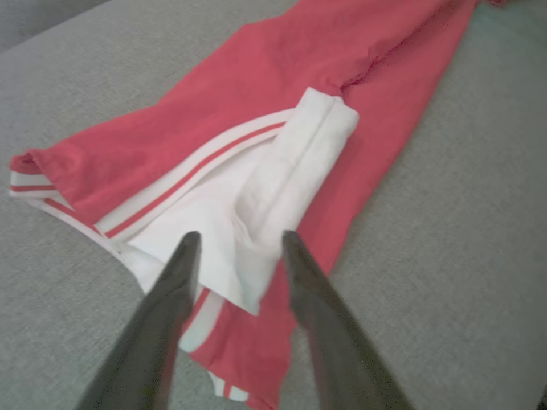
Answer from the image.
- Let me know how far beyond the white cloth at <273, 187> the surface at <369, 237> sits along the viewing direction. I need it in centimetres.
- 3.5 cm.
- What's the front-to-back distance from the surface at <439, 131> to the surface at <469, 34>, relative to the camera? I need it in centimetres.
- 6.2 cm.
- Distance of the surface at <505, 258> from the lens? I need it in centimetres.
- 19.8 cm.
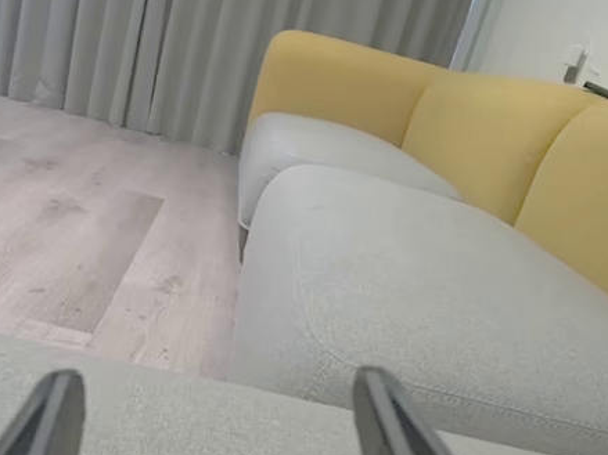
- What's the front-to-back distance from the surface at <504, 31> to the surface at <154, 101>, relative to the camera? I need it in centimetres.
- 52.8 cm.
- Distance of the surface at <310, 194> from the lens? I need it in centimetres.
- 125.0 cm.
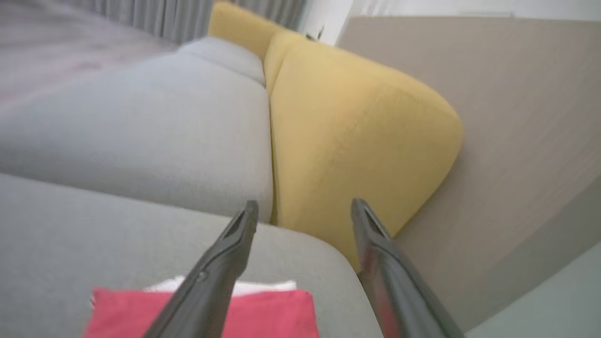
- Distance of the beige wall panel at <516, 118> from the lens? I need it in centimetres.
- 44.3 cm.
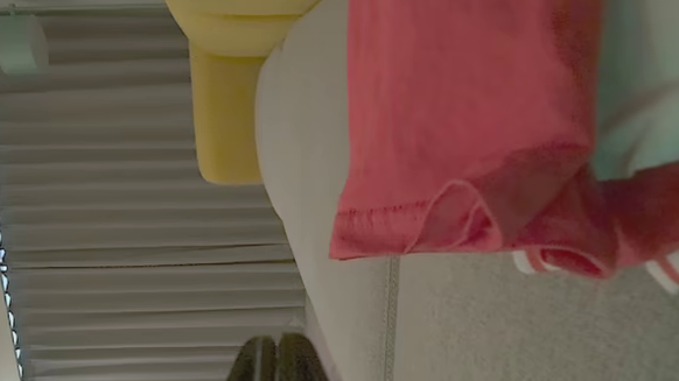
- Distance of the surface at <63, 131> from the lens? I need it in centimetres.
- 352.1 cm.
